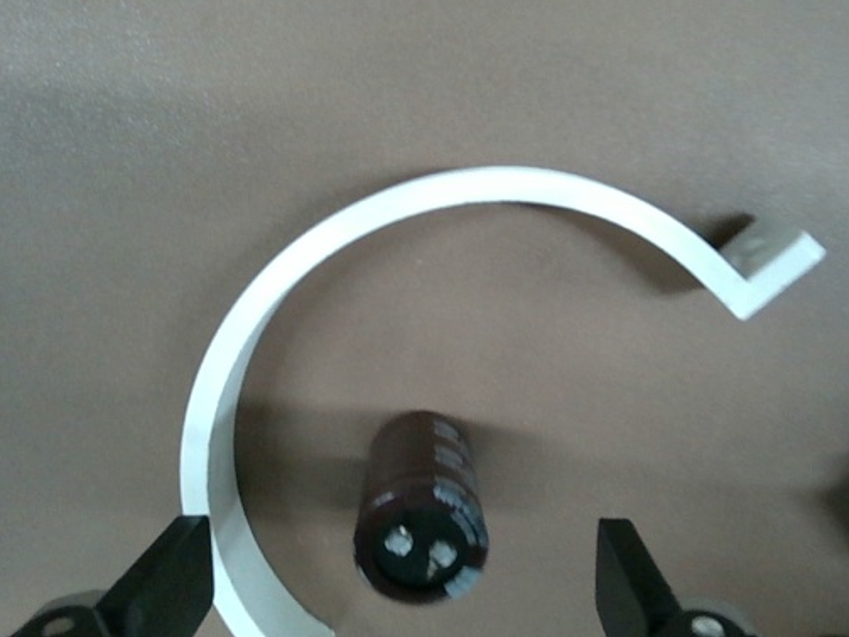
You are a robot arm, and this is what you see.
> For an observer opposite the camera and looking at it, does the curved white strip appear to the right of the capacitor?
no
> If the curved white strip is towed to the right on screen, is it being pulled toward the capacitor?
no
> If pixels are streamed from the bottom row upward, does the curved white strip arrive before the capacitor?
no
